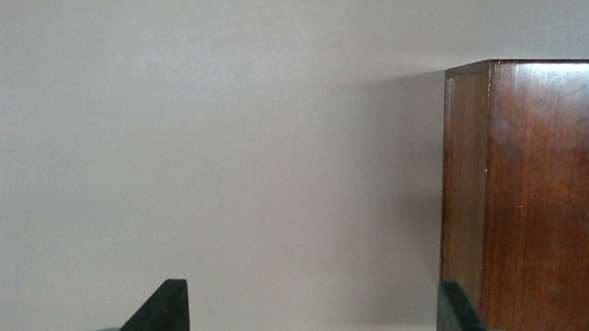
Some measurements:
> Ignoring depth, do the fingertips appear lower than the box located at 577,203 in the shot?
Yes.
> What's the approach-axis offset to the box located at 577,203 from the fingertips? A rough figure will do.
27 centimeters more.
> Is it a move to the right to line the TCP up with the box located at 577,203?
yes
